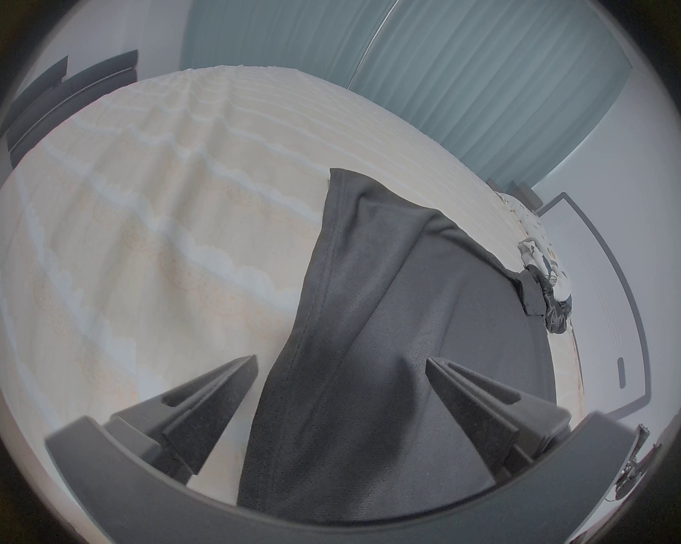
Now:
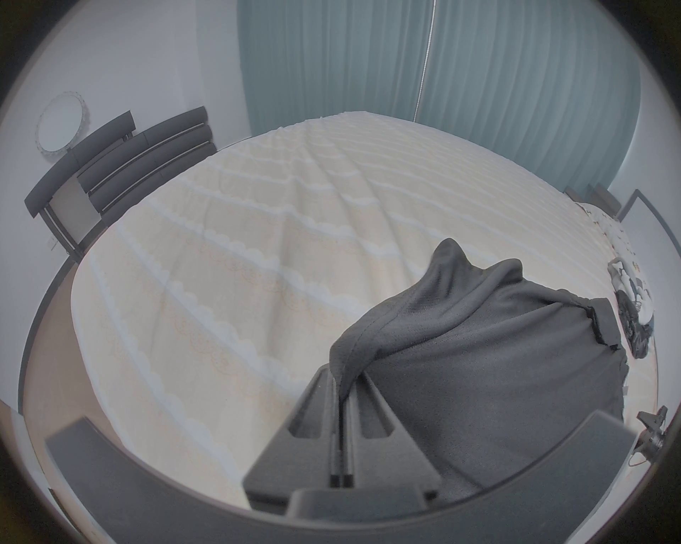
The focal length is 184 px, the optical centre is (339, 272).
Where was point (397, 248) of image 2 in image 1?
[211, 150]
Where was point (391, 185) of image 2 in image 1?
[256, 111]
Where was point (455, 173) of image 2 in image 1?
[351, 120]
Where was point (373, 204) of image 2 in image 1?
[217, 120]
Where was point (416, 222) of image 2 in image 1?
[258, 136]
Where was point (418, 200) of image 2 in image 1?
[278, 124]
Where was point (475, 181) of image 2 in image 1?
[372, 131]
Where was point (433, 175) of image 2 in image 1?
[320, 114]
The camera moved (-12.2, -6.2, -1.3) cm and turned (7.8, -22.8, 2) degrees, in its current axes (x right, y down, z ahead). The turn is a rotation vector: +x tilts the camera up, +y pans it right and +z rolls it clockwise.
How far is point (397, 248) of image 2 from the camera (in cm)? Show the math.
Match in image 1: (211, 150)
Lens distortion: too large to triangulate
Depth by eye ≈ 19.1 cm
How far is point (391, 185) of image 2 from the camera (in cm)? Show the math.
Match in image 1: (256, 111)
Lens distortion: too large to triangulate
Depth by eye ≈ 28.2 cm
